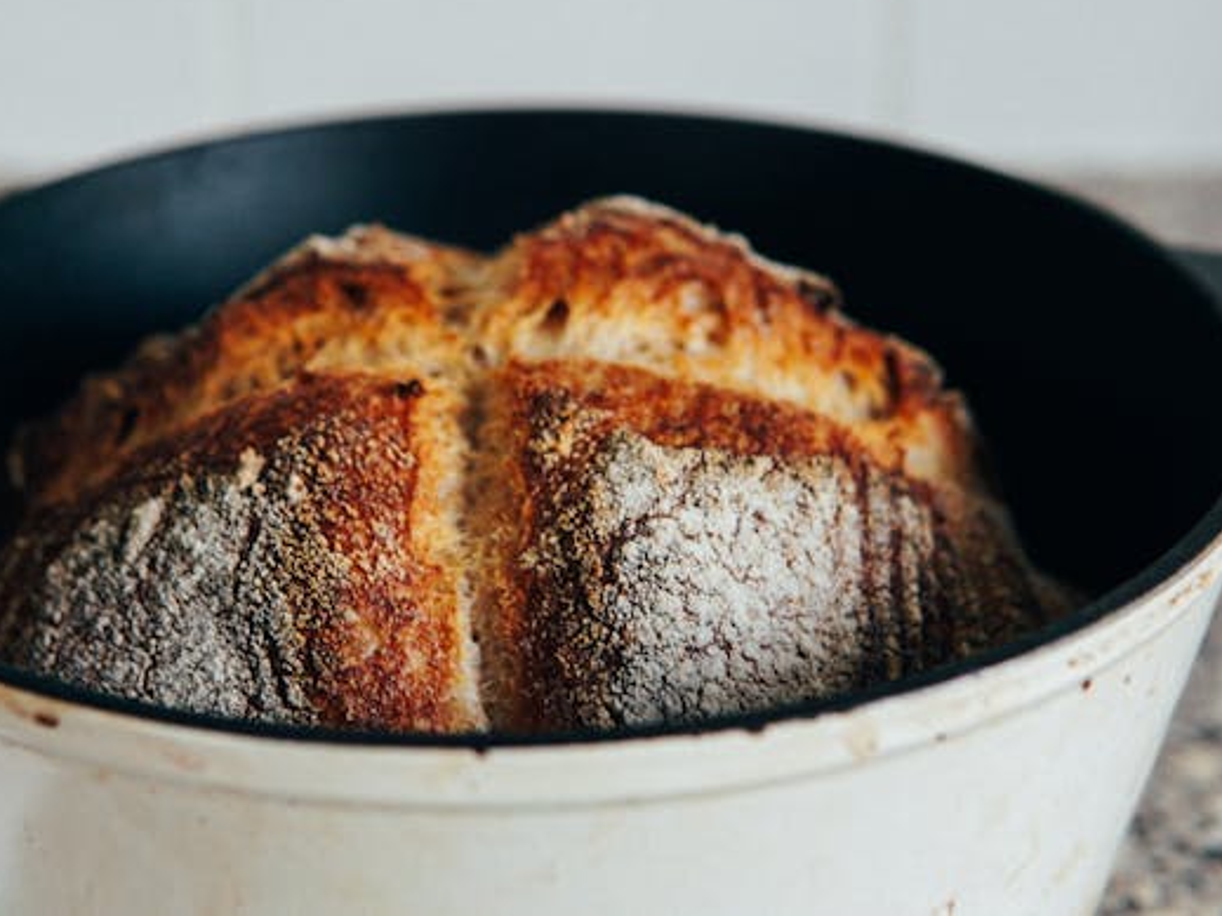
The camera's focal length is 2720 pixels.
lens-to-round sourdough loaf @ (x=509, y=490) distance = 0.492m.
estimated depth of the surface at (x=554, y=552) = 0.477m.
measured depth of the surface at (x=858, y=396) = 0.539m.
